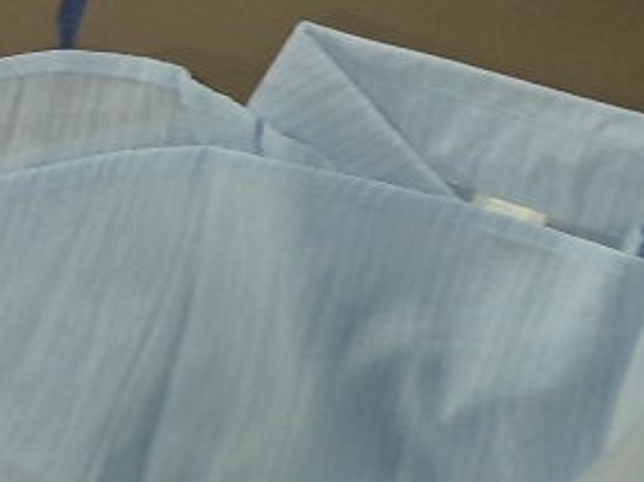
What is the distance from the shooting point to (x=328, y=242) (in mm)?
368

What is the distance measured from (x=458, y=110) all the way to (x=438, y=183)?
2.6 cm

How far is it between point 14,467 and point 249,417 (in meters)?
0.10

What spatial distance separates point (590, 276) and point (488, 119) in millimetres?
63

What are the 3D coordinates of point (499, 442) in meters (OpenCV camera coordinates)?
(0.058, 0.065, 0.343)

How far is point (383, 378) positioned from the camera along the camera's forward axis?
0.36 m

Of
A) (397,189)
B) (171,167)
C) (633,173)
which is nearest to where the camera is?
(633,173)

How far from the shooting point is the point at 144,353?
0.39 meters

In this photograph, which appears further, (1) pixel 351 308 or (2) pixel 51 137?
(2) pixel 51 137

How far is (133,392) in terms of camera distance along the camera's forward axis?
39.5 centimetres

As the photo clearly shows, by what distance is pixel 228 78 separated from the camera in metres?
0.38

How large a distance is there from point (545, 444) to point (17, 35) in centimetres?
24.2

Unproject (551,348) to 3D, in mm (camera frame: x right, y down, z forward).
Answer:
(74, 35, 335)

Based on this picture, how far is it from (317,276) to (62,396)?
0.11 m

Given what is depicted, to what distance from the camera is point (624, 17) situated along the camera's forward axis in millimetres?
335

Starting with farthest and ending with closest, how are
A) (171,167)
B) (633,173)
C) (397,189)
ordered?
(171,167) → (397,189) → (633,173)

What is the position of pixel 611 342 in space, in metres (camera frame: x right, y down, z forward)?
(0.091, 0.032, 0.329)

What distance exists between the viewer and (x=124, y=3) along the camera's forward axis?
389 mm

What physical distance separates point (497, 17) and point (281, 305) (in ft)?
0.41

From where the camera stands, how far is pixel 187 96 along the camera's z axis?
38.3 centimetres

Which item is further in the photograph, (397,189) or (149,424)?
(149,424)

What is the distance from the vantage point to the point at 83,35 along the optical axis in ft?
1.29

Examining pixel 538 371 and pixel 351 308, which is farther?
pixel 351 308
